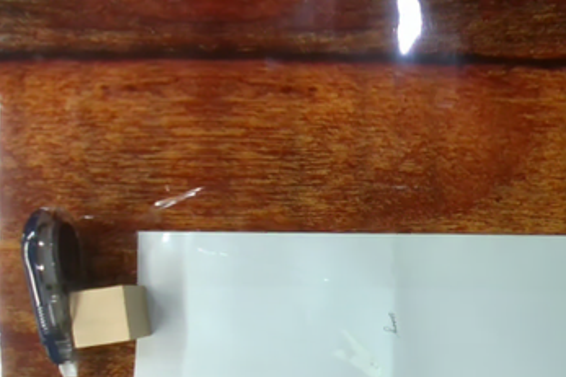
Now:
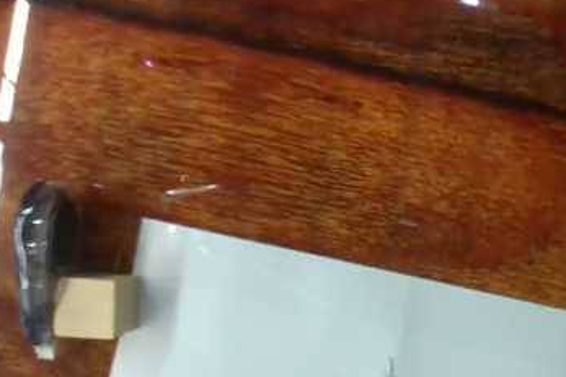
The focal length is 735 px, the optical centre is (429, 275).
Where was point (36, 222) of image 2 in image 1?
[41, 244]
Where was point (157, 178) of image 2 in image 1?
[144, 193]
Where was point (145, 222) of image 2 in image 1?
[141, 235]
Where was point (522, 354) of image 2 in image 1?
[509, 284]
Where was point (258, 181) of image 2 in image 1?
[236, 177]
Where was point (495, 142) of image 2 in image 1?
[442, 98]
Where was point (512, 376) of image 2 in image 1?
[504, 306]
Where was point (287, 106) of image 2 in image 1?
[250, 105]
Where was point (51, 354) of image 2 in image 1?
[74, 373]
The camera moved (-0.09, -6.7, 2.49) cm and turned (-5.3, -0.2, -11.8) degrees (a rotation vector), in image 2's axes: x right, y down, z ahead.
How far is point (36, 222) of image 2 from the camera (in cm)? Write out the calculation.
Same point in image 1: (41, 244)
Lens distortion: small
Without the rotation = (41, 244) rotated by (5.3, 0.2, 11.8) degrees = (61, 96)
Disparity in y = 96 − 222 = -126 px
Pixels from centre = 96 − 275 = -179 px
Depth = (focal length × move down − pixels from centre × move ahead) ÷ disparity = (735 × (-6.7) − (-179) × 2.49) ÷ (-126) = (-4924.5 − (-445.71)) ÷ (-126) = -4478.79 ÷ (-126) = 35.5 cm
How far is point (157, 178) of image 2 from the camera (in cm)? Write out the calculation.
Same point in image 1: (144, 193)
Lens distortion: small
Without the rotation = (144, 193) rotated by (5.3, 0.2, 11.8) degrees = (172, 66)
Disparity in y = 66 − 178 = -112 px
Pixels from centre = 66 − 275 = -209 px
Depth = (focal length × move down − pixels from centre × move ahead) ÷ disparity = (735 × (-6.7) − (-209) × 2.49) ÷ (-112) = (-4924.5 − (-520.41)) ÷ (-112) = -4404.09 ÷ (-112) = 39.3 cm
